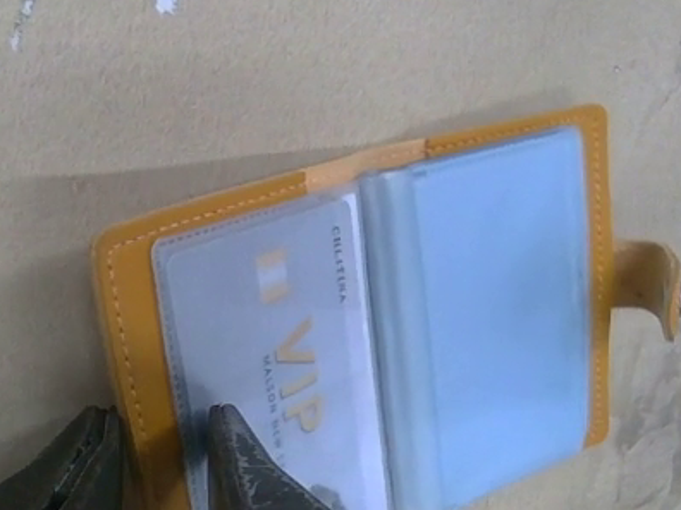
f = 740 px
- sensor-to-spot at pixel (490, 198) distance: 0.198 m
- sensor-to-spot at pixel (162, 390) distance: 0.143 m
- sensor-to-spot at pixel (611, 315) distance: 0.236 m
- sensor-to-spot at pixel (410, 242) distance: 0.183 m
